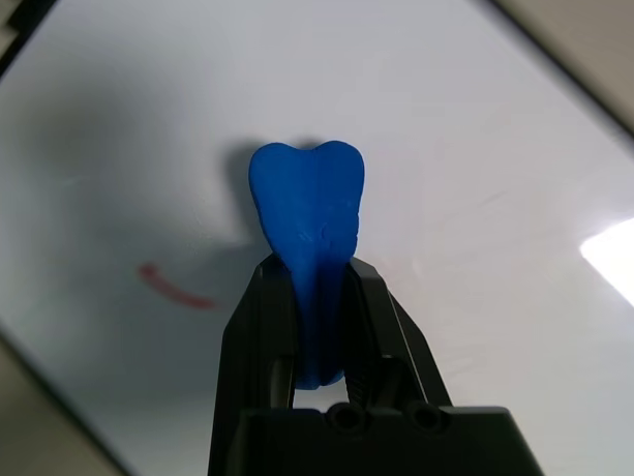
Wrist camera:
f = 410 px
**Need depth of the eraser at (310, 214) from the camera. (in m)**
0.119 metres

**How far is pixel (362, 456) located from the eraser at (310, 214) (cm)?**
7.1 centimetres

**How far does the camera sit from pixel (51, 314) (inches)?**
6.2 inches

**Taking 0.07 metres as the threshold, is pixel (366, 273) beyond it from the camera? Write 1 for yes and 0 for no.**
1

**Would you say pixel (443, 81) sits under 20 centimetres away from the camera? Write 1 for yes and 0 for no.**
1

